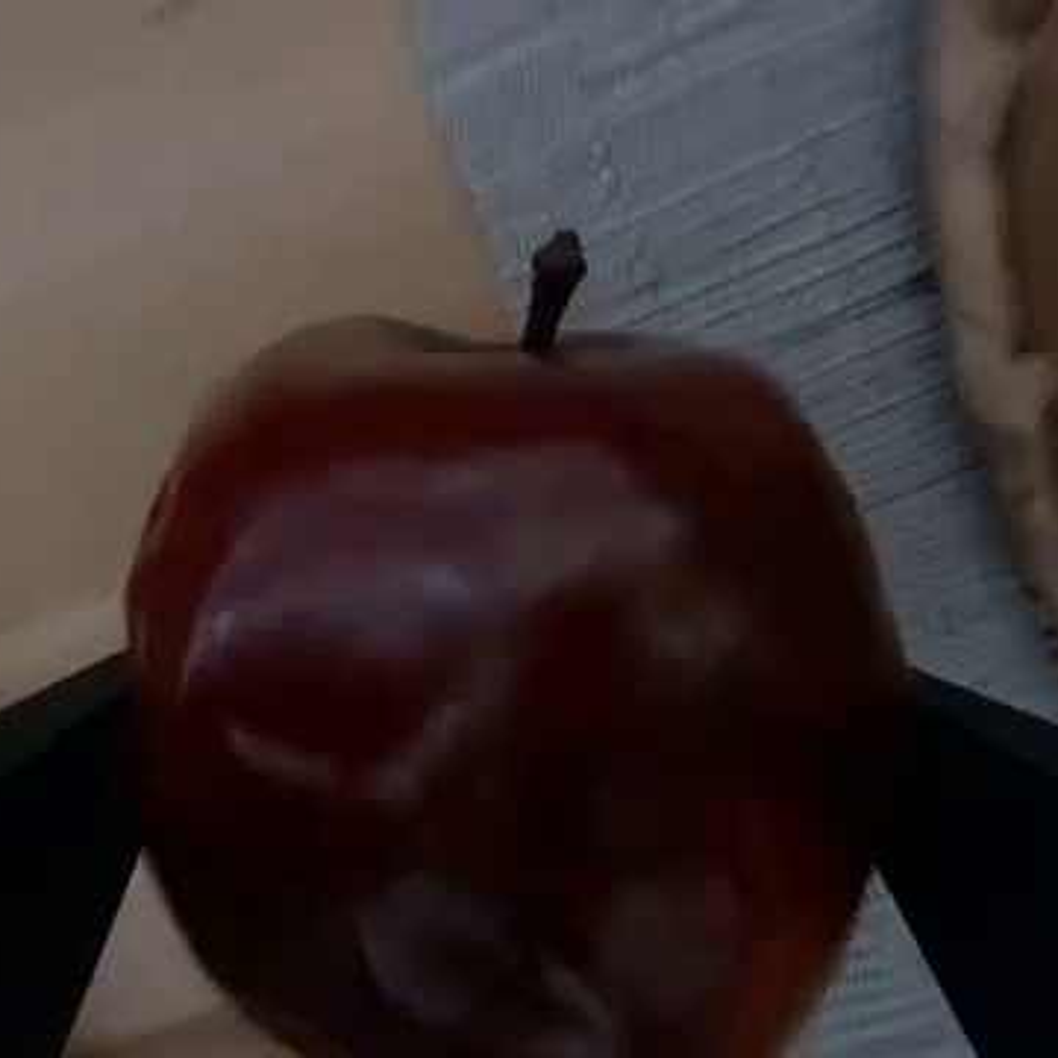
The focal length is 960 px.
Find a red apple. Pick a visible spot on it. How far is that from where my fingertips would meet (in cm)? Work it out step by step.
Where the fingertips would meet: pixel (517, 704), depth: about 11.0 cm
Red apple: pixel (524, 677), depth: about 6.9 cm
Forward = object depth - fingertip depth = 6.9 - 11.0 = -4.1 cm
Right of the fingertips: about -0.3 cm
Down from the fingertips: about -0.9 cm
Distance = sqrt(forward^2 + right^2 + down^2) = sqrt((-4.1)^2 + (-0.3)^2 + (-0.9)^2) = 4.2 cm
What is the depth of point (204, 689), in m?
0.075
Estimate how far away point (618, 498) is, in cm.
7.0
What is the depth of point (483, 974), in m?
0.074
